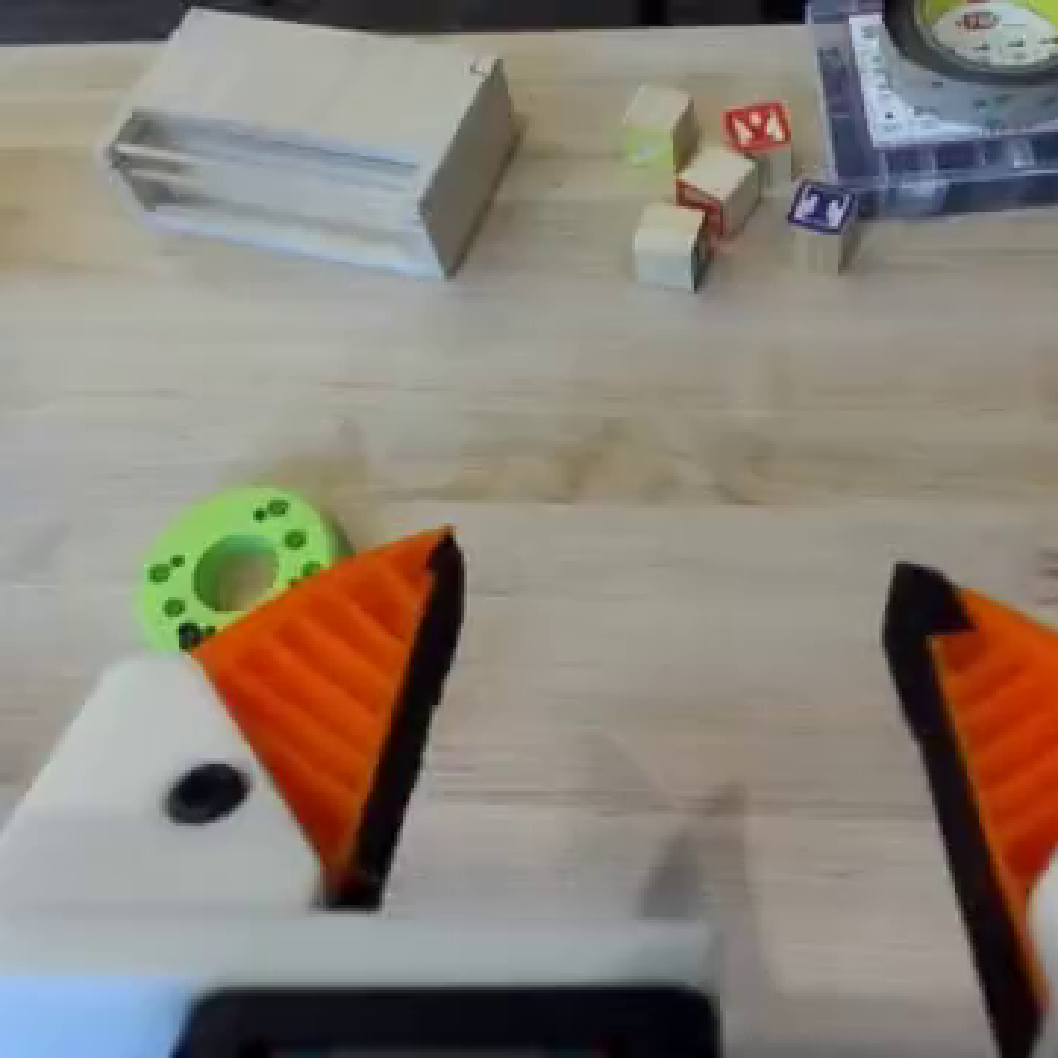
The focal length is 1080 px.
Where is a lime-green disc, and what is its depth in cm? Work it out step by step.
Pixel: (248, 530)
Edge pixels: (140, 608), (312, 507)
Size in pixels = sqrt((312 - 140)^2 + (608 - 507)^2) = 199 px
True size: about 8.4 cm
Distance from the camera = focal length * true size / size in pixels = 1080 * 8.4 / 199 = 45.6 cm
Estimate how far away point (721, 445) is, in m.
0.501
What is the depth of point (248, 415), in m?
0.528
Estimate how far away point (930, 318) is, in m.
0.523
